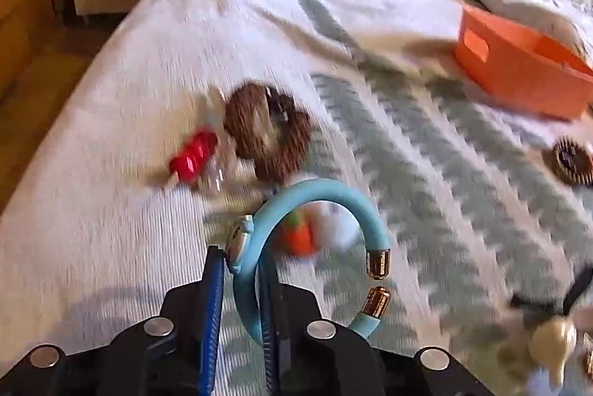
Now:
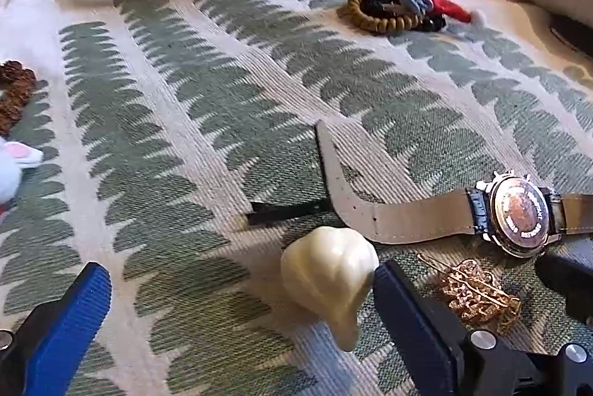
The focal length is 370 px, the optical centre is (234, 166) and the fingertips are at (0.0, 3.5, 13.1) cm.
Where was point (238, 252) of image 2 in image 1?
[502, 322]
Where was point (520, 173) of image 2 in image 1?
out of view
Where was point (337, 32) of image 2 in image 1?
[543, 172]
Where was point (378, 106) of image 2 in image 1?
[570, 242]
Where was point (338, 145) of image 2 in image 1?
[552, 263]
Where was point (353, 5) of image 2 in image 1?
[556, 155]
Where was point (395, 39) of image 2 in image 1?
[575, 190]
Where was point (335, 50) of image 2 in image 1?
[546, 190]
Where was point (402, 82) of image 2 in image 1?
[582, 228]
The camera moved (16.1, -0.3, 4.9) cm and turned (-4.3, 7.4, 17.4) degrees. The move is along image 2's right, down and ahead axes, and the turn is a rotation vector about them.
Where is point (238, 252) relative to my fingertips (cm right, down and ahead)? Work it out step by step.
Same point in image 1: (502, 322)
Lens distortion: too large to triangulate
Estimated depth ≈ 14.7 cm
Right of the camera = (x - centre x) × depth / focal length = (238 - 234) × 14.7 / 370 = 0.2 cm
Down from the camera = (y - centre y) × depth / focal length = (252 - 166) × 14.7 / 370 = 3.4 cm
Offset = (right, down, depth) - fingertips = (0.2, 3.4, 14.7) - (0.0, 3.5, 13.1) = (0.2, -0.1, 1.6) cm
Between the fingers? no
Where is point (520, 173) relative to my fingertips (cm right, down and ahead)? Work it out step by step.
Same point in image 1: out of view, so can't triangulate
Estimated depth ≈ 13.8 cm
Right of the camera ≈ 13.6 cm
Down from the camera ≈ 0.4 cm
Offset = (right, down, depth) - fingertips = (13.6, 0.4, 13.8) - (0.0, 3.5, 13.1) = (13.6, -3.1, 0.7) cm
Between the fingers? no
